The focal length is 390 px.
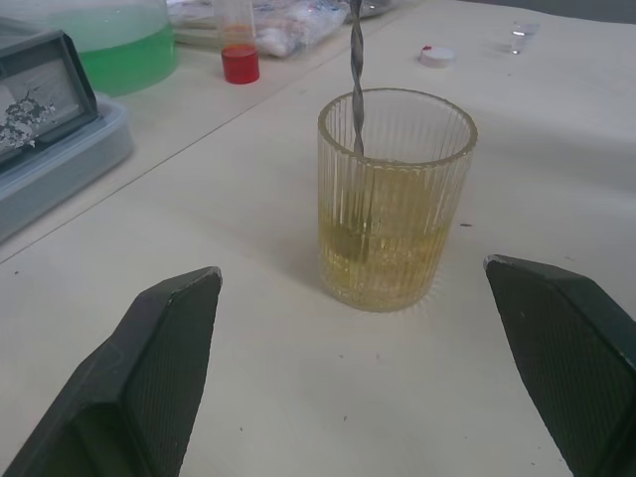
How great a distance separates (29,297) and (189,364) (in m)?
0.193

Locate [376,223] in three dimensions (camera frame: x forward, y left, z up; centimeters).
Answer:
(16.9, -2.5, 0.6)

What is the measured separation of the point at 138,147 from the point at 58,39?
0.302 ft

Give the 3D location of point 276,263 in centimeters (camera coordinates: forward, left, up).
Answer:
(23.0, 2.4, -1.5)

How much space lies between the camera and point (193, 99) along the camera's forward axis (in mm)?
385

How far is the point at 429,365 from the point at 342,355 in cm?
4.1

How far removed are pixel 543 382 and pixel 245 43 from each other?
0.401 meters

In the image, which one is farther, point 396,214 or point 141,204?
point 141,204

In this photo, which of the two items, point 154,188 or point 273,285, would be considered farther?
point 154,188

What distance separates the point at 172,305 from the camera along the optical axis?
0.237 ft

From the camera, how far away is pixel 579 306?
0.221ft

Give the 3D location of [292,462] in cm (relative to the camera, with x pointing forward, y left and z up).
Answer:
(15.1, 1.0, -8.7)

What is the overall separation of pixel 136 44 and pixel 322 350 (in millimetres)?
355

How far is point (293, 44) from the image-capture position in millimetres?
432

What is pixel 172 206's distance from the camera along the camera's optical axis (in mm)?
272

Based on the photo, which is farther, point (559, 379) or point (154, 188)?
point (154, 188)

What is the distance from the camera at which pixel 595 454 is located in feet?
0.207

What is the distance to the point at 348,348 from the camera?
190mm

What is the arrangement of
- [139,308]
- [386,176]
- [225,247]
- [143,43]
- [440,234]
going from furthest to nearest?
[143,43] → [225,247] → [440,234] → [386,176] → [139,308]

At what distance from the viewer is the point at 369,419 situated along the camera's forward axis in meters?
0.163

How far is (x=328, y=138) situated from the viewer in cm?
15.7

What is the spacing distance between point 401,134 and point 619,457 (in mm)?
164

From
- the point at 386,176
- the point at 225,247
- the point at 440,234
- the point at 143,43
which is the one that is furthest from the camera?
the point at 143,43
